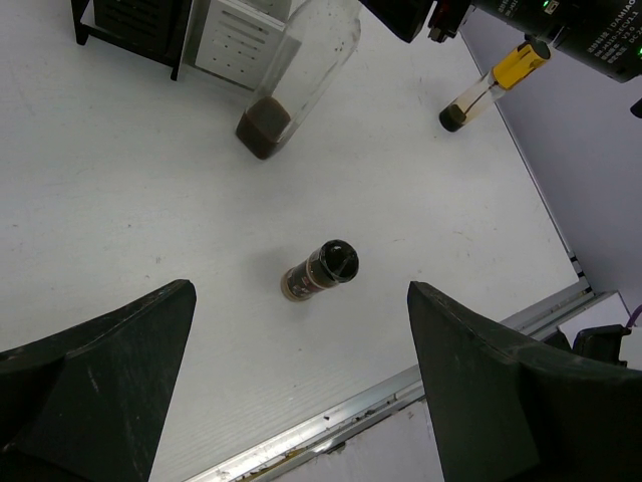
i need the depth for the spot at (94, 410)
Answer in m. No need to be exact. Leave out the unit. 0.08
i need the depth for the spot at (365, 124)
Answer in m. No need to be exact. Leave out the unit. 0.57
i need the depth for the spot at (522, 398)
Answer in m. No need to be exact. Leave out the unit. 0.07
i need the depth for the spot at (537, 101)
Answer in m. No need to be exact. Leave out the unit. 0.73
